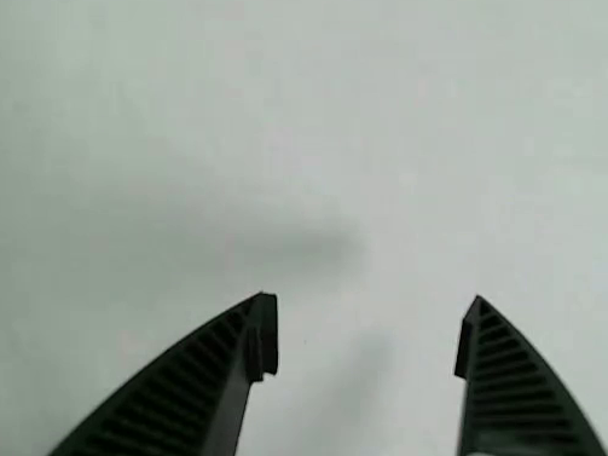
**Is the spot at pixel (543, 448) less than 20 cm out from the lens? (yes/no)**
yes

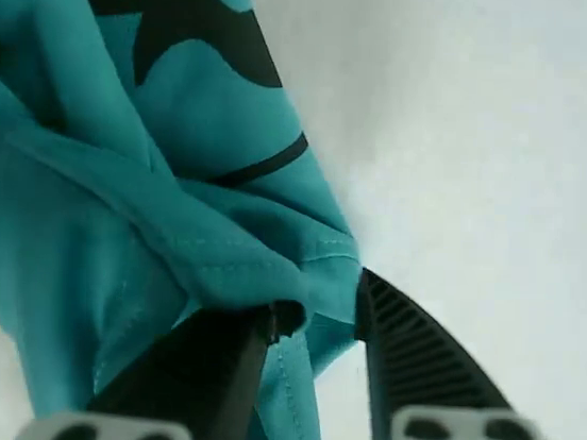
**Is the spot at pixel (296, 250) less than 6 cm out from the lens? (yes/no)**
no

